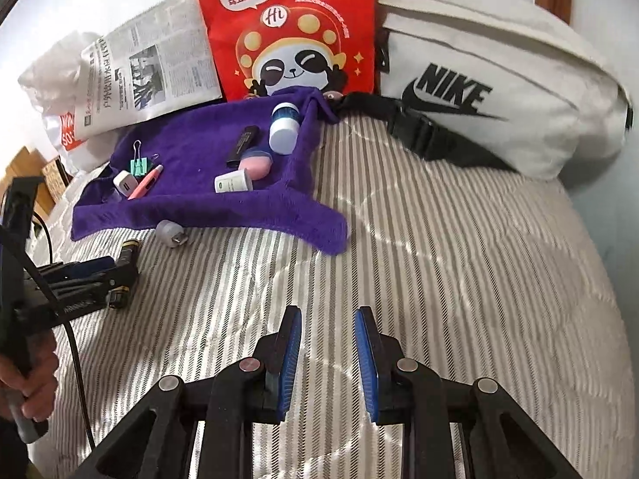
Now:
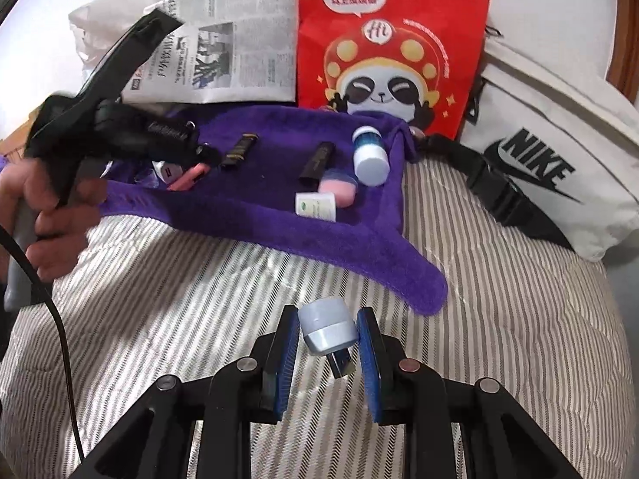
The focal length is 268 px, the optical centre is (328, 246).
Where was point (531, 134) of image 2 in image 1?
[440, 67]
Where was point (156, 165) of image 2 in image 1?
[116, 183]
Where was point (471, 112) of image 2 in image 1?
[382, 62]
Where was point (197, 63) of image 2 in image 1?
[134, 87]
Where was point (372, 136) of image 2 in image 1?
[286, 110]
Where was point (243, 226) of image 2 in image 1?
[177, 213]
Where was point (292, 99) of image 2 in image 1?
[220, 96]
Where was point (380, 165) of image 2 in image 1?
[288, 133]
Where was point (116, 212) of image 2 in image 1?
[93, 231]
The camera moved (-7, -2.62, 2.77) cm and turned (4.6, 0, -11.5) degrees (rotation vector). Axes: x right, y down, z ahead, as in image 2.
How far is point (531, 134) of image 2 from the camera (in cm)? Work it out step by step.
In image 1: (440, 67)
Lens distortion: too large to triangulate
Estimated depth ≈ 22.1 cm
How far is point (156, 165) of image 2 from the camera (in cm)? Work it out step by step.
In image 1: (116, 183)
Lens distortion: too large to triangulate
Estimated depth ≈ 25.4 cm
